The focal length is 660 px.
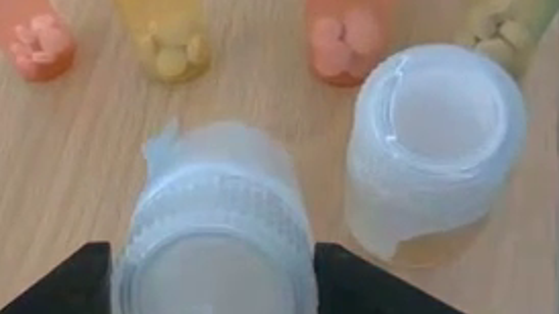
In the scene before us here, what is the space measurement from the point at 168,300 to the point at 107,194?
10.4cm

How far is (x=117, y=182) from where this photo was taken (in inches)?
7.80

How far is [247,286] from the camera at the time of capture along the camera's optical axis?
101 millimetres

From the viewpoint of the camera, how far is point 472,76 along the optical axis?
0.137m

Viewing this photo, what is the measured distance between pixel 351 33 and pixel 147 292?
0.348 feet

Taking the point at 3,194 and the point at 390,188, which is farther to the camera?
the point at 3,194

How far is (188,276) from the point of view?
0.100 m

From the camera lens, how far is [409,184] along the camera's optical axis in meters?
0.134

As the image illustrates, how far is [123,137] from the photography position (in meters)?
0.204

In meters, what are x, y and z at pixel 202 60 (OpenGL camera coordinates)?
(-0.024, 0.030, -0.207)

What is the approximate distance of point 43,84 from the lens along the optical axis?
0.213 metres

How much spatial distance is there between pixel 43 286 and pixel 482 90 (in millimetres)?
92

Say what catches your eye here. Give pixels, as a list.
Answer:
- clear empty bottle (433, 151)

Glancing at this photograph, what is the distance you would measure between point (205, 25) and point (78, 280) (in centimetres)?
13.1

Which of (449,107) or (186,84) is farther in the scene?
(186,84)

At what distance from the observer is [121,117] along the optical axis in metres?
0.207

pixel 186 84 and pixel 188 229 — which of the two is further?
pixel 186 84

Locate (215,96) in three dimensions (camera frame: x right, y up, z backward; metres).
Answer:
(-0.021, 0.019, -0.208)
